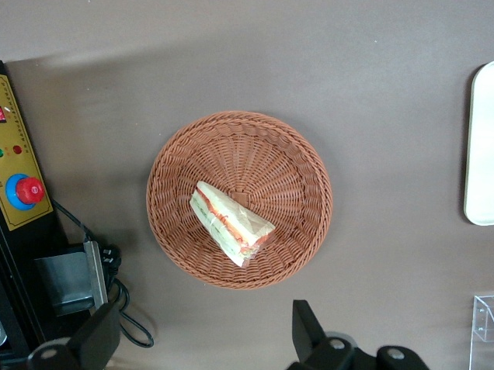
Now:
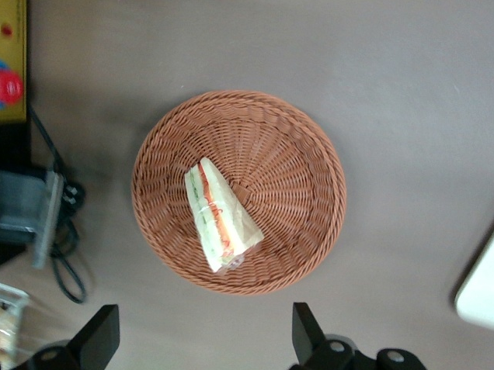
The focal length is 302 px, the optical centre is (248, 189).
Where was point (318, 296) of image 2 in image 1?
[344, 260]
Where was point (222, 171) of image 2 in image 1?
[218, 187]
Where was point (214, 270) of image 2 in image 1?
[241, 266]
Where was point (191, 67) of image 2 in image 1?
[160, 116]
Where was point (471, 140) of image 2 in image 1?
[407, 75]
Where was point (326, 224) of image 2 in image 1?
[319, 194]
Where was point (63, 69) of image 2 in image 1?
[66, 160]
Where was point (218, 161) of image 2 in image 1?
[211, 180]
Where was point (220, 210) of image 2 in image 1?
[226, 216]
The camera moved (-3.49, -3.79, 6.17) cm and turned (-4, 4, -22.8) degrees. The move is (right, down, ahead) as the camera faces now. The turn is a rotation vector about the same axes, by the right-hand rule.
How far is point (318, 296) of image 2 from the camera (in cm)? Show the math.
Same point in image 1: (344, 260)
Lens distortion: small
With the camera's turn undone = (344, 260) rotated by (4, -4, 22.8) degrees = (291, 264)
Disparity in y = 264 - 296 = -32 px
Pixels from centre = 264 - 189 = 75 px
Depth = (focal length * move down - pixels from centre * move ahead) / disparity = (302 * (-3.79) - 75 * 6.17) / (-32) = (-1144.58 - 462.75) / (-32) = -1607.33 / (-32) = 50.2 cm
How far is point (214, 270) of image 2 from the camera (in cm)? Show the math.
Same point in image 1: (241, 266)
Lens distortion: small
With the camera's turn undone = (241, 266) rotated by (4, -4, 22.8) degrees = (196, 232)
Disparity in y = 232 - 270 = -38 px
Pixels from centre = 232 - 189 = 43 px
Depth = (focal length * move down - pixels from centre * move ahead) / disparity = (302 * (-3.79) - 43 * 6.17) / (-38) = (-1144.58 - 265.31) / (-38) = -1409.89 / (-38) = 37.1 cm
